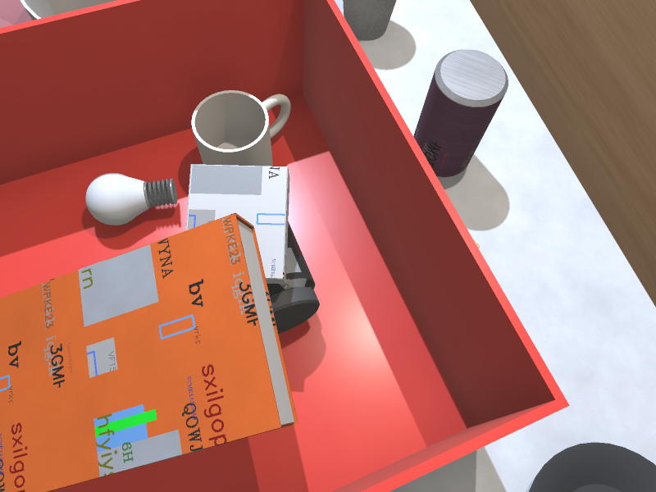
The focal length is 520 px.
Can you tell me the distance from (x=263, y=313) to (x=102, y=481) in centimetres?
21.3

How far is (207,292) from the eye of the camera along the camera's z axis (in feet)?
1.110

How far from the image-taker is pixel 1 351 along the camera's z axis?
370 mm

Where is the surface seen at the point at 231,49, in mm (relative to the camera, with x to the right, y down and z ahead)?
(-91, -186, 489)

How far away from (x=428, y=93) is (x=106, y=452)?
392 mm

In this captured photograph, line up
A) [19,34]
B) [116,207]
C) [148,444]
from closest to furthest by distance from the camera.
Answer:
[148,444] → [19,34] → [116,207]

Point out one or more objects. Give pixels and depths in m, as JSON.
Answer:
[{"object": "can", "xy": [459, 109], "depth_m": 0.453}, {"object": "bulb", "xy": [126, 197], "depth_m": 0.477}, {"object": "mug", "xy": [237, 128], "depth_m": 0.538}]

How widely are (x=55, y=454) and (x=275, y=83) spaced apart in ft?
1.305

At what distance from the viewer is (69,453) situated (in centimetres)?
33.6

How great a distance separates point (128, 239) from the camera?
504mm

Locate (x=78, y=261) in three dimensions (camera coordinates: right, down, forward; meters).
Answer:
(-0.238, 0.015, 0.493)

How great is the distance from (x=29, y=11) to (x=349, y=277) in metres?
0.383

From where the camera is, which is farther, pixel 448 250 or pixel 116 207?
pixel 116 207

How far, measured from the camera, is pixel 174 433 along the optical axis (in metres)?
0.320

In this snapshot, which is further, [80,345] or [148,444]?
[80,345]

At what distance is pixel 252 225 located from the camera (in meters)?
0.392

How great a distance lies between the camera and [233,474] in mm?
422

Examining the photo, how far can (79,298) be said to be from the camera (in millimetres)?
363
